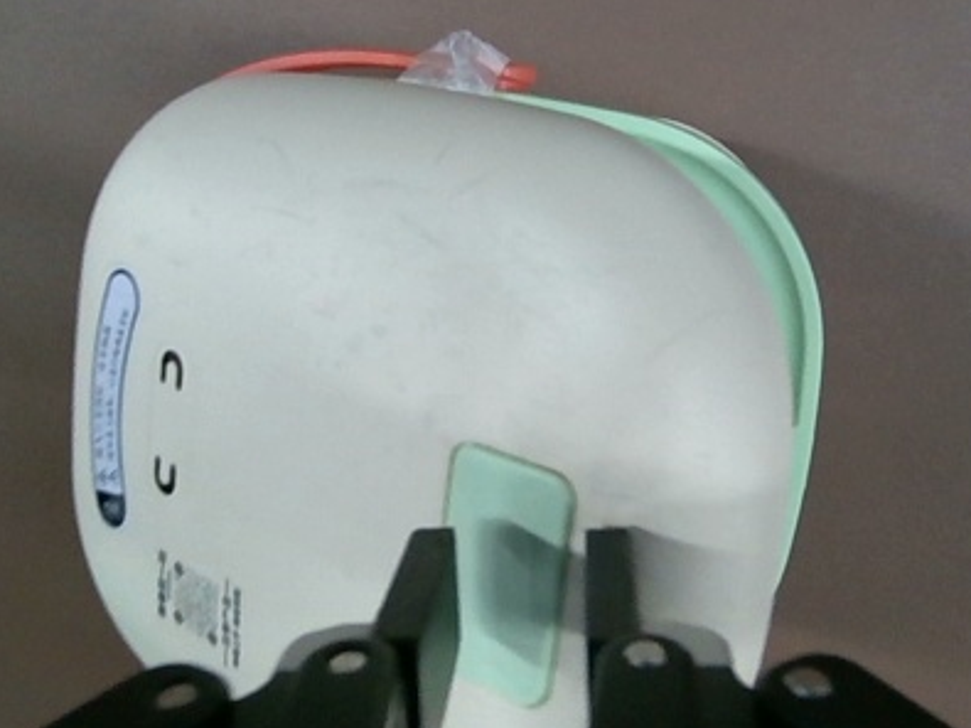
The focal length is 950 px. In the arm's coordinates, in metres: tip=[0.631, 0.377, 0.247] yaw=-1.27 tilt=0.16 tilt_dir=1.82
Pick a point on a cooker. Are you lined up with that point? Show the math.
Cooker: pixel (404, 328)
Spot straight below the gripper: (527, 555)
Error right in the picture ≈ -0.025 m
Error up in the picture ≈ 0.035 m
Picture right, in the arm's axes = (cos(yaw), sin(yaw)) = (cos(-1.27), sin(-1.27)) = (0.296, -0.955)
Picture up, in the arm's axes = (-sin(yaw), cos(yaw)) = (0.955, 0.296)
Move = error right × picture right + error up × picture up = -0.025 × (0.296, -0.955) + 0.035 × (0.955, 0.296) = (0.026, 0.034) m
Goal = tip + move = (0.631, 0.377) + (0.026, 0.034) = (0.657, 0.411) m
Distance to move = √(0.026² + 0.034²) = 0.043 m
Lined up (within 0.02 m)? 0.043 ≥ 0.02, so no
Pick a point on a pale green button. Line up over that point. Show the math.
Pale green button: pixel (510, 500)
Spot straight below the gripper: (527, 555)
Error right in the picture ≈ -0.003 m
Error up in the picture ≈ 0.009 m
Picture right, in the arm's axes = (cos(yaw), sin(yaw)) = (cos(-1.27), sin(-1.27)) = (0.296, -0.955)
Picture up, in the arm's axes = (-sin(yaw), cos(yaw)) = (0.955, 0.296)
Move = error right × picture right + error up × picture up = -0.003 × (0.296, -0.955) + 0.009 × (0.955, 0.296) = (0.008, 0.006) m
Goal = tip + move = (0.631, 0.377) + (0.008, 0.006) = (0.639, 0.383) m
Distance to move = √(0.008² + 0.006²) = 0.010 m
Already lined up (within 0.02 m)? 0.010 < 0.02, so yes
